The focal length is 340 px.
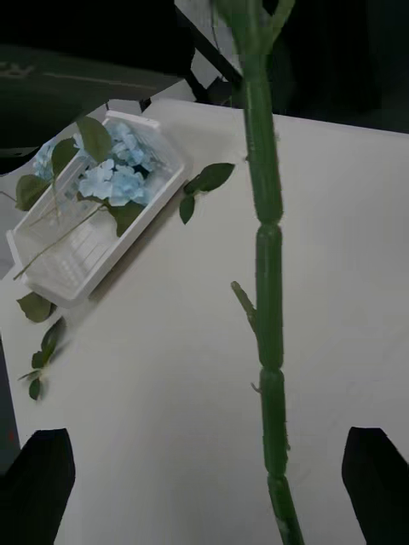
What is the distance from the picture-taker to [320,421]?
0.324m

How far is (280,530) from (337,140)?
1.590 feet

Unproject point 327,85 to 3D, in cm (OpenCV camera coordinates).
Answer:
(60.2, -89.0, 156.7)

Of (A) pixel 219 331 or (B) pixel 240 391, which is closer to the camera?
(B) pixel 240 391

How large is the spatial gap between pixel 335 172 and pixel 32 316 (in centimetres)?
65.7

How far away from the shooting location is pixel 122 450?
1.441 ft

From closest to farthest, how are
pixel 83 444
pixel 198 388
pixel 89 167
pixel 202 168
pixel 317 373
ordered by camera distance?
pixel 317 373 < pixel 198 388 < pixel 83 444 < pixel 202 168 < pixel 89 167

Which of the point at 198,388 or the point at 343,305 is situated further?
the point at 198,388

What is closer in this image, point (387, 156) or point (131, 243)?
point (387, 156)

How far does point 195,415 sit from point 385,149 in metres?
0.417

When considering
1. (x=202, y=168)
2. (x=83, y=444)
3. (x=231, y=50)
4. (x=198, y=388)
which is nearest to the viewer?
(x=198, y=388)

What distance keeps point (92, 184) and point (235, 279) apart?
34.4 centimetres

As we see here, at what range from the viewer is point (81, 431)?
49.6 centimetres

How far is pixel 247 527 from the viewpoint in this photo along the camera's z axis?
31.5 centimetres

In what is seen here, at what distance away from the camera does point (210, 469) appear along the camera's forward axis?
14.26 inches

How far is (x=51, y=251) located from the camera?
783mm

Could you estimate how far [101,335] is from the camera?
1.889ft

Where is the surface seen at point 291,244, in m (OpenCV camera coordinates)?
(0.122, -0.038, 0.445)

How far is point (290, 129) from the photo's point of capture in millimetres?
560

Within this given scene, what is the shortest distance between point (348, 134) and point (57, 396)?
2.036 ft

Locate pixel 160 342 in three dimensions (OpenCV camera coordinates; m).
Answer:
(-0.058, 0.102, 0.492)

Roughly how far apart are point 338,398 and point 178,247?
34.6 cm

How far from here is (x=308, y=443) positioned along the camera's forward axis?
12.63 inches
